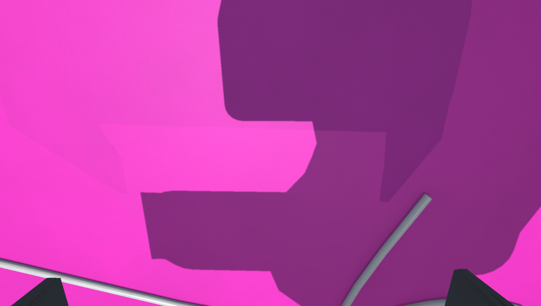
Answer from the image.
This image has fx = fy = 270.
[request] What is the up/down distance the TCP must travel in the tool frame to align with point (106, 13)?
[reply] Up by 7.8 cm
[request] how much the gripper must go left-right, up-down and front-back for touching point (411, 93)?
[reply] Right by 5.7 cm, up by 5.0 cm, forward by 4.5 cm
[request] Determine the axial distance between the fingertips and point (106, 13).
[reply] Approximately 5.1 cm
[request] How far do the fingertips need to slide left or right to match up with point (471, 95)?
[reply] Right by 7.9 cm
[request] Does the hand have to go higher or lower in its camera image to point at point (471, 95)?
[reply] Up
[request] Sideways move to line up with point (106, 13), please.
[reply] Left by 5.5 cm
